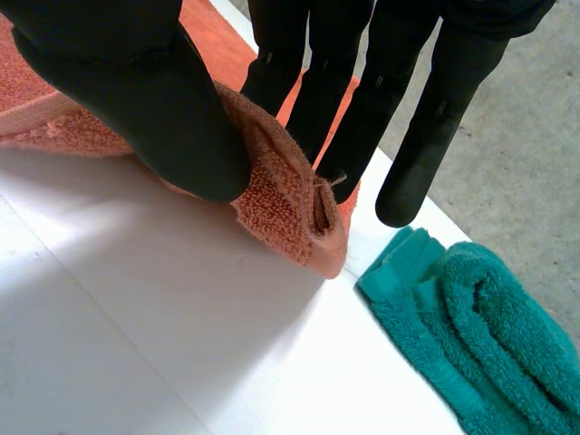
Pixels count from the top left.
* **nearer the camera, the spot at pixel <438, 404> or the spot at pixel <26, 146>:** spot at pixel <26, 146>
* **the spot at pixel <401, 276> or the spot at pixel <364, 416> in front:** spot at pixel <364, 416>
* **depth gap the spot at pixel <468, 411> vs the spot at pixel <118, 185> (m):** 0.05
* **range to the spot at pixel <219, 215> (m):** 0.20
* **est. distance the spot at pixel <118, 185> to the spot at pixel <364, 416> (m):** 0.16
